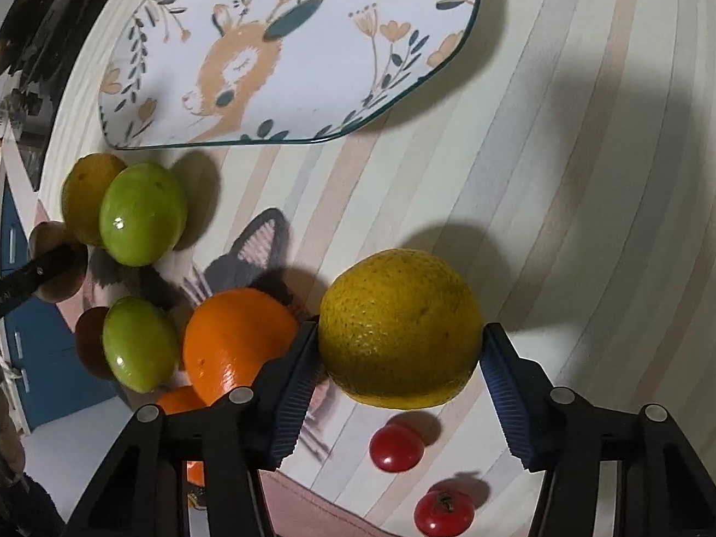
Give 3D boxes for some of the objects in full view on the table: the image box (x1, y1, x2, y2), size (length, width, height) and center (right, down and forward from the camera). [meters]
1. red cherry tomato: [369, 422, 424, 473]; [0.023, 0.022, 0.021]; [0.017, 0.083, 0.144] m

